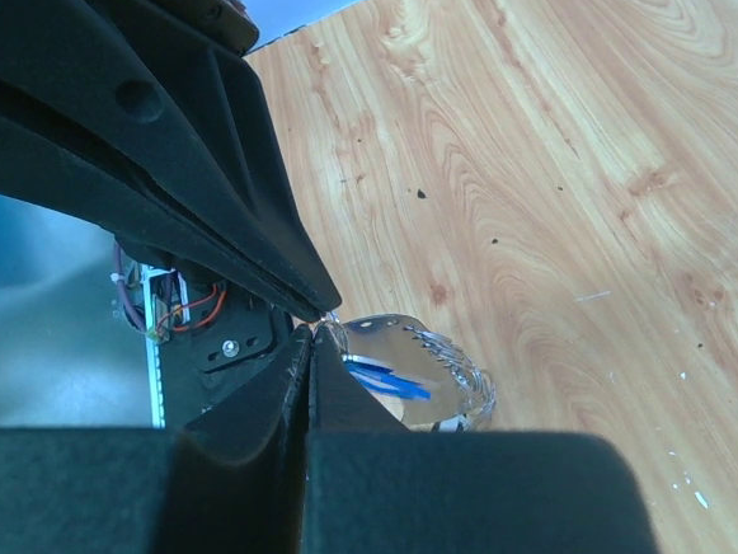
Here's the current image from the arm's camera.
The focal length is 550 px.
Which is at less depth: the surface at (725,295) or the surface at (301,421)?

the surface at (301,421)

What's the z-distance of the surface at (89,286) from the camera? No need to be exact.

512 millimeters

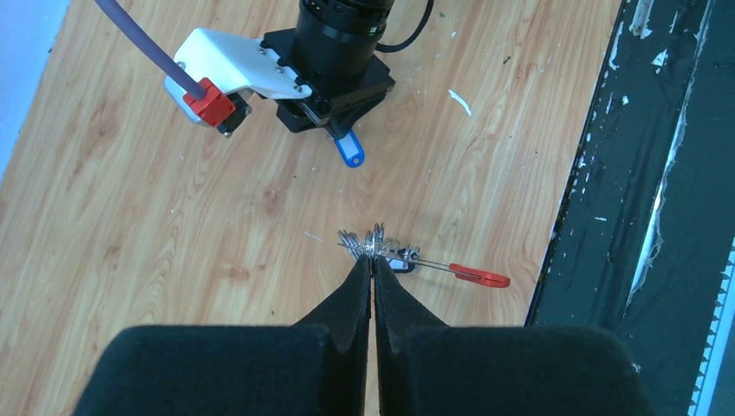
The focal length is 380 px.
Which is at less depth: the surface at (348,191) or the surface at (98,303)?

the surface at (348,191)

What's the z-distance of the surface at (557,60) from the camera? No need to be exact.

337 millimeters

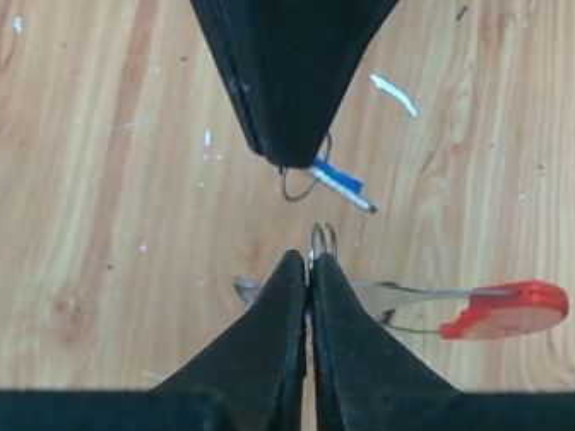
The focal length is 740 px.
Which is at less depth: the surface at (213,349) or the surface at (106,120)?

the surface at (213,349)

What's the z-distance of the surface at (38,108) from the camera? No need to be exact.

447 millimeters

